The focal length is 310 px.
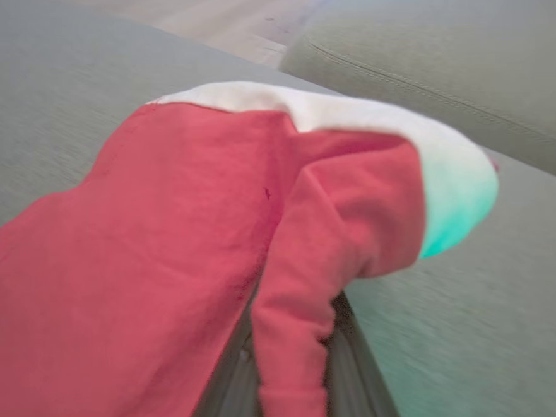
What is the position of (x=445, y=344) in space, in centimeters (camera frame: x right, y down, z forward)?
(7.1, 5.7, 12.2)

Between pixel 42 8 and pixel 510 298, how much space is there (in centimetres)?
46.9

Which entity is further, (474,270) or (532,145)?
(532,145)

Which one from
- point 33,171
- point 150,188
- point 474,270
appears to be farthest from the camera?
point 33,171

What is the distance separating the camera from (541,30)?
0.413 meters

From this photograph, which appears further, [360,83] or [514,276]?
[360,83]

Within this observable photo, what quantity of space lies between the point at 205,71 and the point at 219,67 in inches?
0.66

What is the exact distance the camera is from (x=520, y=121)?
0.328 metres

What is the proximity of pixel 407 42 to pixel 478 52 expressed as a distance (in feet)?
0.280

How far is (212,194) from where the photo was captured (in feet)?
0.373

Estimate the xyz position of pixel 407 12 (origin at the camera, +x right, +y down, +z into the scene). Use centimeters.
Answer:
(17.1, -25.7, 41.8)

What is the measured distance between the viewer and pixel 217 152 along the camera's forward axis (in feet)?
0.393

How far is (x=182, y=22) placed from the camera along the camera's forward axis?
1159mm

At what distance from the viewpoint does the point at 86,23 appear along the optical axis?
0.310 meters

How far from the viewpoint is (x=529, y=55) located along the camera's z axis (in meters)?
0.370

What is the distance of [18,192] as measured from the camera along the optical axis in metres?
0.160

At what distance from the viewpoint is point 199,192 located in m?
0.114

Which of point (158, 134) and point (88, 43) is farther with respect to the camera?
point (88, 43)

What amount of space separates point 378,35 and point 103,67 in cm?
31.1

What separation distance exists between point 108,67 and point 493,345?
30.3 centimetres

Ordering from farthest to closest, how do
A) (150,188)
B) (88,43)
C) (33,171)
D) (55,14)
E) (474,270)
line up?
(55,14) → (88,43) → (33,171) → (474,270) → (150,188)

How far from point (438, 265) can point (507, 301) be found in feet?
0.117

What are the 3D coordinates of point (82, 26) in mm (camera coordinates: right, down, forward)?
(-180, -168, 304)
